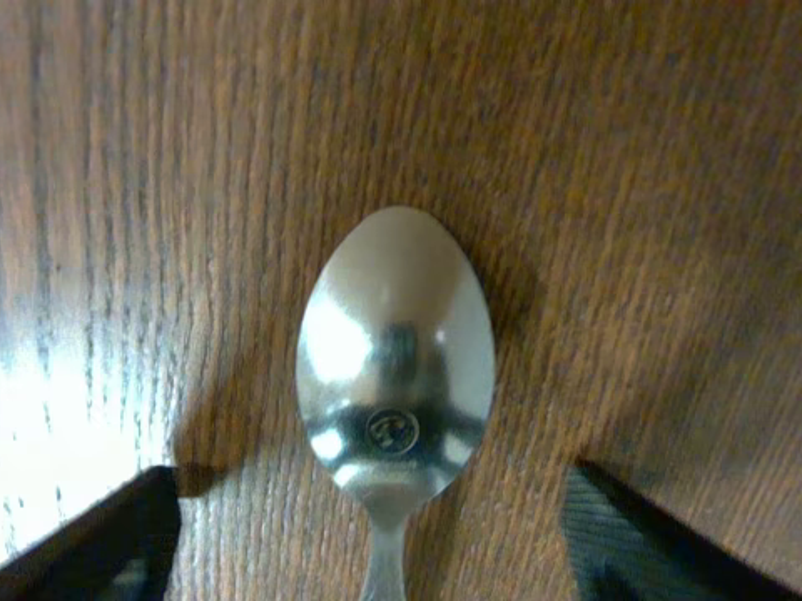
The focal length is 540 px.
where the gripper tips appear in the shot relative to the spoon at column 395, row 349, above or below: Below
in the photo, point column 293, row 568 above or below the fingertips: Below
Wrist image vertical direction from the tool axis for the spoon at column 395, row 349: Up
